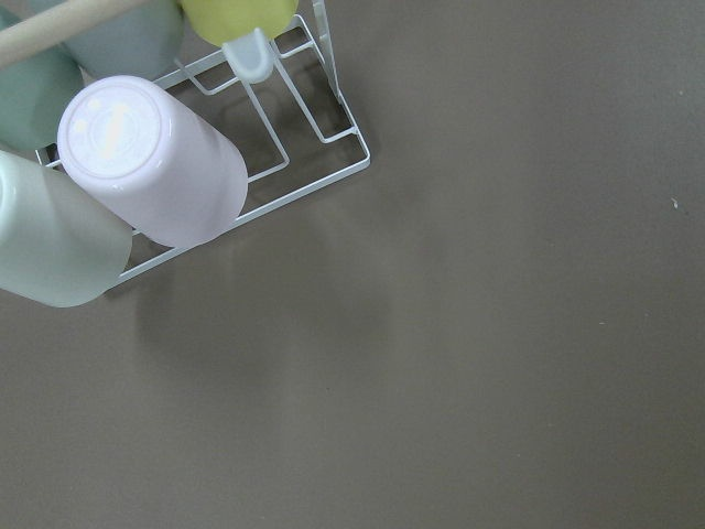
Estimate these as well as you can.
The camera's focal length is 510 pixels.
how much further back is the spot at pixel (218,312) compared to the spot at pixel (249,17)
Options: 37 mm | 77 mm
77 mm

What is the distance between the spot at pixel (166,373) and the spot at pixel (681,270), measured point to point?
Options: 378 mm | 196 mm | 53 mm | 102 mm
378 mm

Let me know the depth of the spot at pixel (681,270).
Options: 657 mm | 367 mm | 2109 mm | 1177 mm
367 mm

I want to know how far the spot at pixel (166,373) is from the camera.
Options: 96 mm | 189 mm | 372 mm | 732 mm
372 mm

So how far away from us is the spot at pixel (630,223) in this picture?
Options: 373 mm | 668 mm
373 mm

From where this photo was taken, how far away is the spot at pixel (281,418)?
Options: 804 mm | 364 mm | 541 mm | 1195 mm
364 mm

